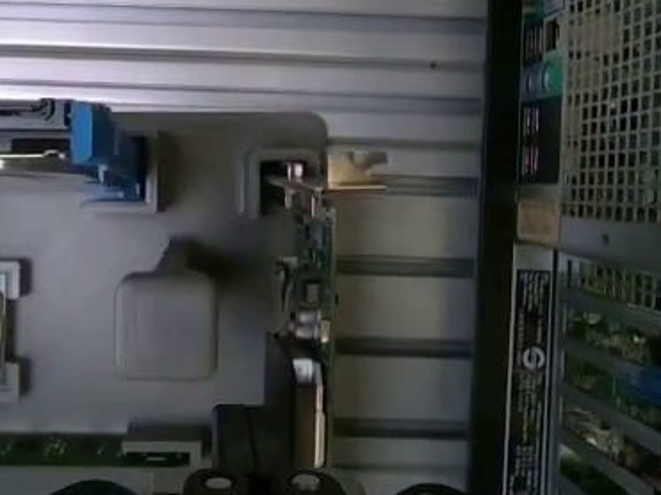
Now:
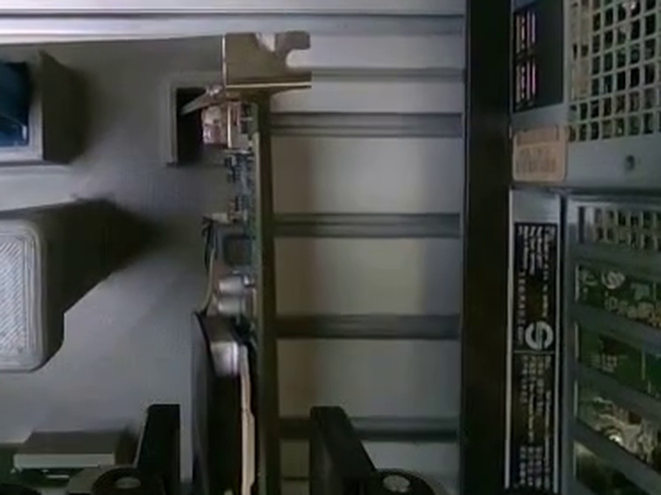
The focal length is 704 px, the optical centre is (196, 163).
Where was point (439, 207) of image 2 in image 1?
[457, 253]
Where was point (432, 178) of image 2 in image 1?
[452, 230]
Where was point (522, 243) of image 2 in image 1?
[523, 285]
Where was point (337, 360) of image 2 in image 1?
[374, 372]
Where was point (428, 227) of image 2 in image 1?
[448, 268]
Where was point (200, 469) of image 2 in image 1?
[278, 454]
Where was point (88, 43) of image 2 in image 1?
[180, 113]
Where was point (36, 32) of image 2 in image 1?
[137, 102]
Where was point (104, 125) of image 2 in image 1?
[192, 180]
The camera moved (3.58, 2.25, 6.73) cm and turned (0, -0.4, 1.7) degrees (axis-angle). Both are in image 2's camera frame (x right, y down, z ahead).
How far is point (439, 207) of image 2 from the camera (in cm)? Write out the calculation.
In image 1: (457, 253)
Lens distortion: small
Without the rotation = (457, 253) rotated by (0, 0.4, -1.7) degrees = (465, 245)
Parallax in y = 245 - 207 = 38 px
Pixels from centre = 245 - 163 = 82 px
Depth = (focal length · move down - pixels from centre · move ahead) / parallax = (704 · 2.25 - 82 · 6.73) / 38 = (1584 - 551.86) / 38 = 1032.14 / 38 = 27.2 cm
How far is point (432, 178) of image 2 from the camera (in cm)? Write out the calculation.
In image 1: (452, 230)
Lens distortion: small
Without the rotation = (452, 230) rotated by (0, 0.4, -1.7) degrees = (459, 222)
Parallax in y = 222 - 178 = 44 px
Pixels from centre = 222 - 163 = 59 px
Depth = (focal length · move down - pixels from centre · move ahead) / parallax = (704 · 2.25 - 59 · 6.73) / 44 = (1584 - 397.07) / 44 = 1186.93 / 44 = 27.0 cm
